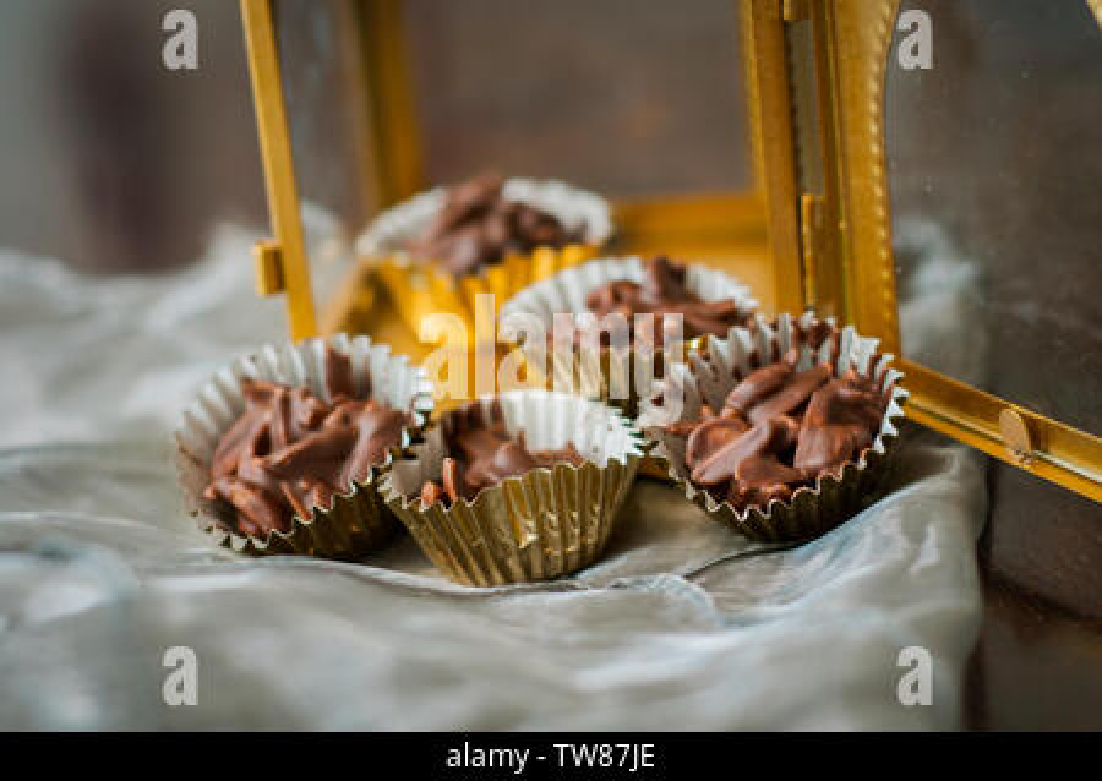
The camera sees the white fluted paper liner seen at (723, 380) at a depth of 33.3 cm.
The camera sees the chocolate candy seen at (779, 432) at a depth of 30.9 cm.
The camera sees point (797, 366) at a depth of 33.0 cm.
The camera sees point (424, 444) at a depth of 32.2 cm.
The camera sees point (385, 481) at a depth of 31.1 cm.
